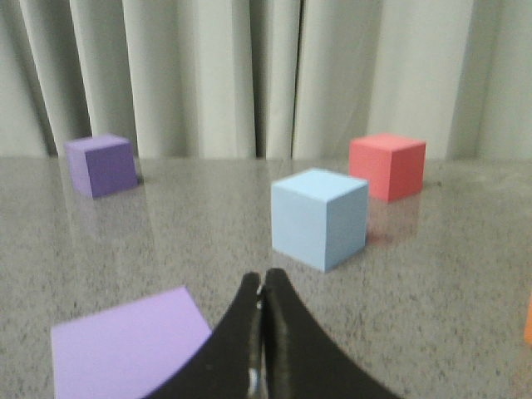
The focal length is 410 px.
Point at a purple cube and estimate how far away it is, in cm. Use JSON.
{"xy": [102, 165], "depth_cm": 49.7}
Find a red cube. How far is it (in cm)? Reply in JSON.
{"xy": [386, 165], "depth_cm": 45.4}
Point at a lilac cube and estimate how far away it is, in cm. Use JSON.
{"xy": [125, 344], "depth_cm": 17.0}
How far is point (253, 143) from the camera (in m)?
0.659
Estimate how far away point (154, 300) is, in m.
0.198
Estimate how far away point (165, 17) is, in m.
0.614
